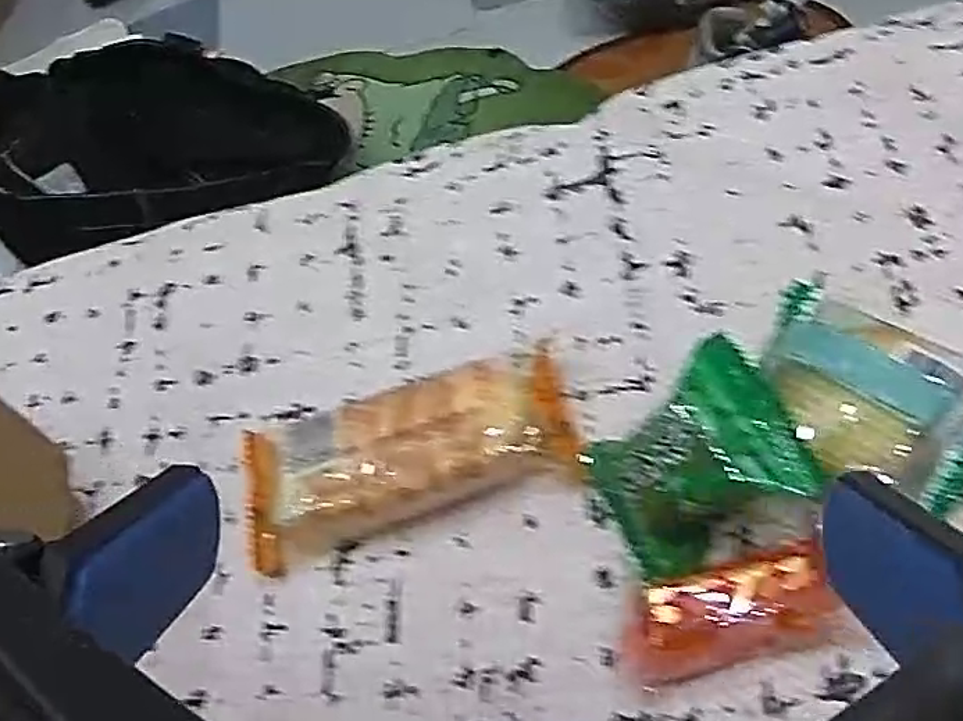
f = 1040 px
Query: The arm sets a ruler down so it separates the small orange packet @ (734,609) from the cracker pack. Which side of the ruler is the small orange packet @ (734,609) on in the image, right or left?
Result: right
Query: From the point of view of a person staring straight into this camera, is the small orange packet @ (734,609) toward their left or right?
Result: left
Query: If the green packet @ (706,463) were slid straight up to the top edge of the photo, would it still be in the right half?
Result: yes
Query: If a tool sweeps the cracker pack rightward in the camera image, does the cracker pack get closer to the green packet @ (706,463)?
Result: yes
